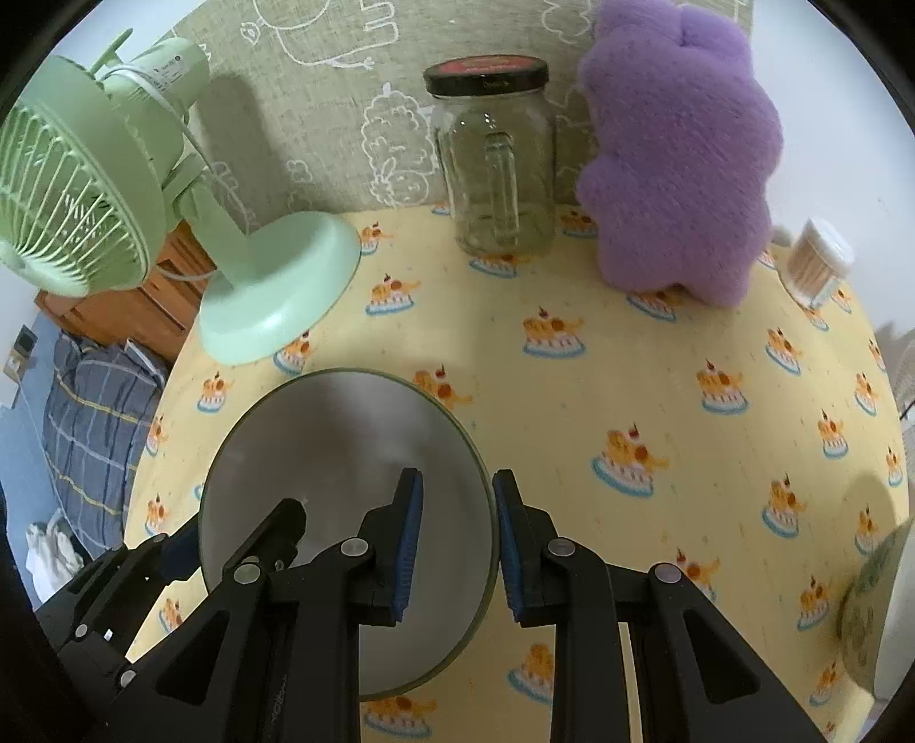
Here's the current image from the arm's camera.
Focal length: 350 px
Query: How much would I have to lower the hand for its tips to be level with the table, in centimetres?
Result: 4.8
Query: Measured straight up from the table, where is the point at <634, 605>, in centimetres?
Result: 9.5
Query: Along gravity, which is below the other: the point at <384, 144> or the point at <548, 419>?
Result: point at <548, 419>
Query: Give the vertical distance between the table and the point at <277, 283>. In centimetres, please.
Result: 1.9
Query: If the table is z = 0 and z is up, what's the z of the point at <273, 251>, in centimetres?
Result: 2.2
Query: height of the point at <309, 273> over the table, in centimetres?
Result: 1.8
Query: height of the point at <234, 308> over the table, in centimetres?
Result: 1.8
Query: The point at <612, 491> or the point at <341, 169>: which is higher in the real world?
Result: point at <341, 169>
